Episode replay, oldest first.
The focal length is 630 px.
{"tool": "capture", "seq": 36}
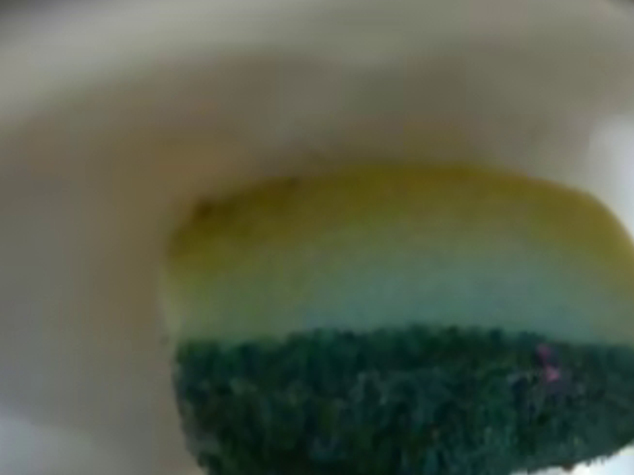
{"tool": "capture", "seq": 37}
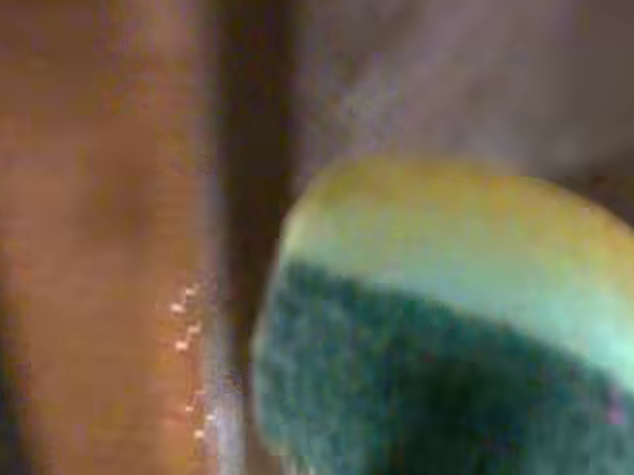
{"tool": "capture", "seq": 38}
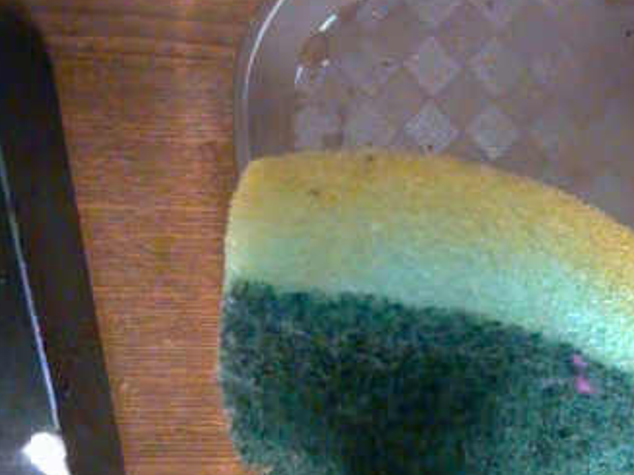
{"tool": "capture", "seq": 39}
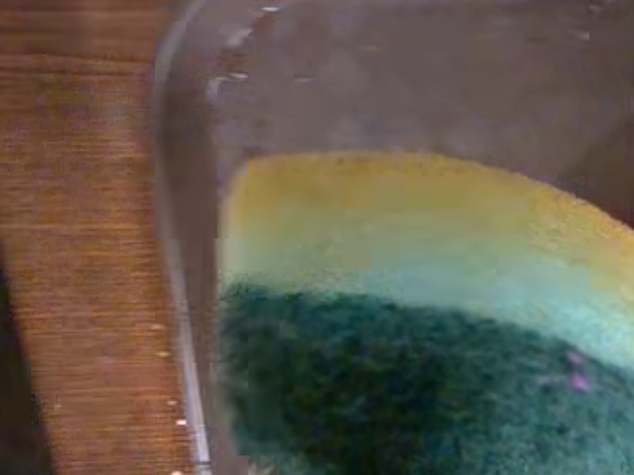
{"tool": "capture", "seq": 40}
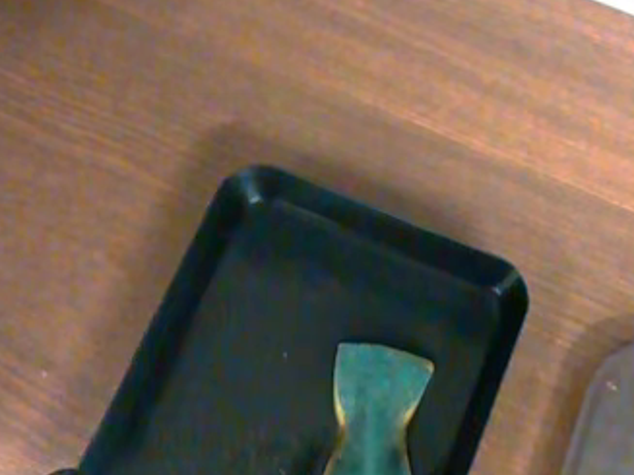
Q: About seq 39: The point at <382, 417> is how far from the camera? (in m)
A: 0.068 m
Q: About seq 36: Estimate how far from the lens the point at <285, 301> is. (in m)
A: 0.073 m
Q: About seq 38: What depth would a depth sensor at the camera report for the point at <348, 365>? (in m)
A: 0.067 m
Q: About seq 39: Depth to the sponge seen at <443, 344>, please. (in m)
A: 0.066 m
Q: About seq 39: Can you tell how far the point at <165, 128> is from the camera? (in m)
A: 0.198 m
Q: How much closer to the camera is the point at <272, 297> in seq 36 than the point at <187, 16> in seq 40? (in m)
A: 0.393 m
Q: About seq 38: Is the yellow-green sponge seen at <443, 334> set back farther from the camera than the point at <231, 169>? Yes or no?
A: no
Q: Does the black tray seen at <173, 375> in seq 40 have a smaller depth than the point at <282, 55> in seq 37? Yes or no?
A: no
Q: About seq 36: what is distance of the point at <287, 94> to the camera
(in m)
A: 0.077 m
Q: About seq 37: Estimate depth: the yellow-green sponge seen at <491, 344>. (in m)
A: 0.066 m
